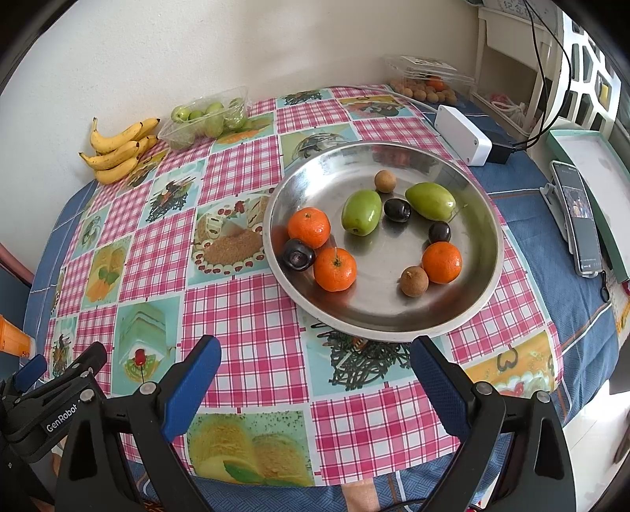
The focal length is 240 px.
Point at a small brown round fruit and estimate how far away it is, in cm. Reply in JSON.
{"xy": [414, 281], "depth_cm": 18.7}
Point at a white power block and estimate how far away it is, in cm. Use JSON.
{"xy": [464, 137], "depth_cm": 25.6}
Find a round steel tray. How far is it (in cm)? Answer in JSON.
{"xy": [373, 310], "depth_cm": 20.2}
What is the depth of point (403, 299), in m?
0.202
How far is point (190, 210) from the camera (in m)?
0.297
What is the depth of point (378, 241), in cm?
23.3
